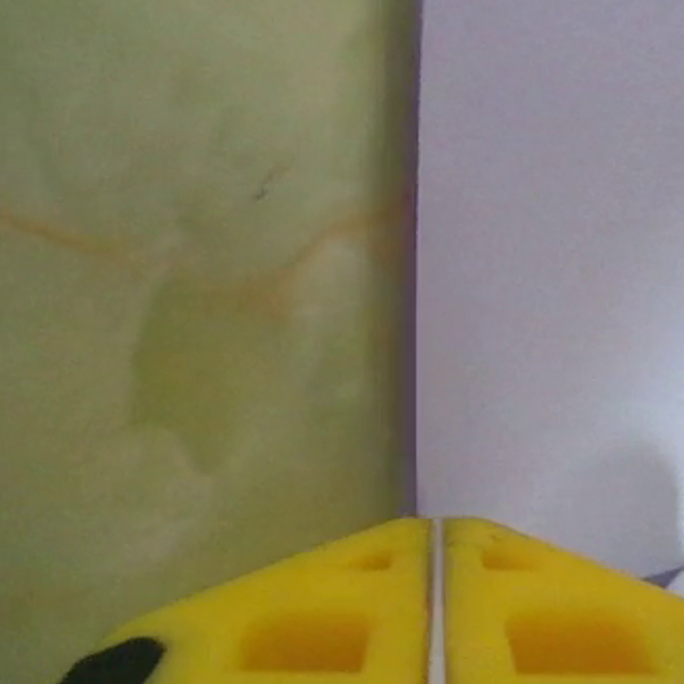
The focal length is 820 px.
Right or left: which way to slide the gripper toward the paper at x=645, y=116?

right

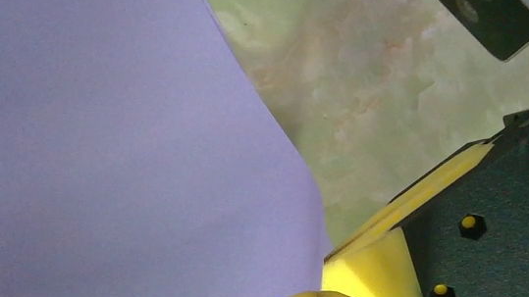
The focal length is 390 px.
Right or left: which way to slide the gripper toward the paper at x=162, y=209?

left

